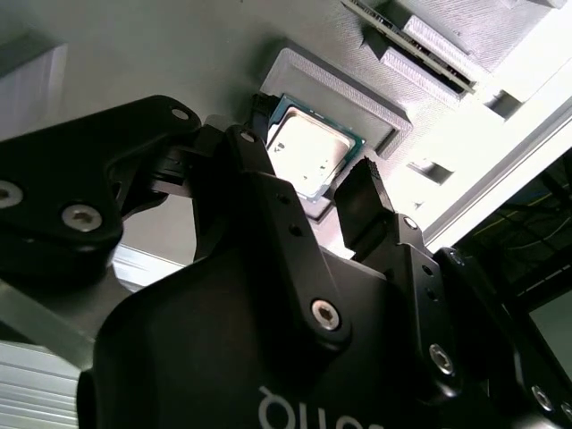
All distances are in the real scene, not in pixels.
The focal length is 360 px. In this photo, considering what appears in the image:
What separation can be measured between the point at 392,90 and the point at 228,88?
64mm

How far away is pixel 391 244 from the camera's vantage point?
0.374 ft

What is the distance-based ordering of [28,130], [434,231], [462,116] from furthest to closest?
[434,231]
[462,116]
[28,130]

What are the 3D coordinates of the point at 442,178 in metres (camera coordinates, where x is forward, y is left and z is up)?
(0.175, -0.079, 0.017)

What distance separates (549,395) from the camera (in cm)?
8.7

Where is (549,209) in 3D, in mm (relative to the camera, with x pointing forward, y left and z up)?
(967, -732, 10)

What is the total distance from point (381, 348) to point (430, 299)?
22mm

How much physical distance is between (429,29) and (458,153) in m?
0.08

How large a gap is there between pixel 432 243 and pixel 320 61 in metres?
0.12

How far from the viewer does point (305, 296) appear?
0.228 ft

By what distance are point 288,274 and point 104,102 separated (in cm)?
11.5

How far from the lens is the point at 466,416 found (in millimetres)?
75

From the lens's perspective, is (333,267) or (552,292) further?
(552,292)

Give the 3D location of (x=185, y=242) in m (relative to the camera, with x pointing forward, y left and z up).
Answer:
(0.192, 0.053, -0.016)

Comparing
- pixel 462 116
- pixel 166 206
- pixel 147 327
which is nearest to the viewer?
pixel 147 327

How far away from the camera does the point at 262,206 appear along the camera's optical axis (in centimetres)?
8.7

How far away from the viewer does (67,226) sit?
6.2 cm

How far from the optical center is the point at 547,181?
36.34 inches

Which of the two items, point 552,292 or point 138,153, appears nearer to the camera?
point 138,153

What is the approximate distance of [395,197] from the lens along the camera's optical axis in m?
0.18

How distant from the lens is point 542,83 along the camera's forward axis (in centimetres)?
14.3

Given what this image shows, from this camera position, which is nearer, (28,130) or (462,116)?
(28,130)
